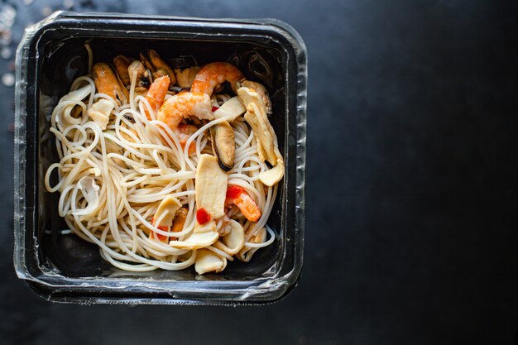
From the lens, the noodle salad is about 460 millimeters away.
Relative to the camera, the mussel @ (223, 144) sits at a depth of 452 millimeters.
The distance of the black plastic container @ (36, 154) from the noodle salad @ (165, 163) is about 75 millimeters.
The camera is separated from the shrimp @ (184, 108) by 444 millimeters.
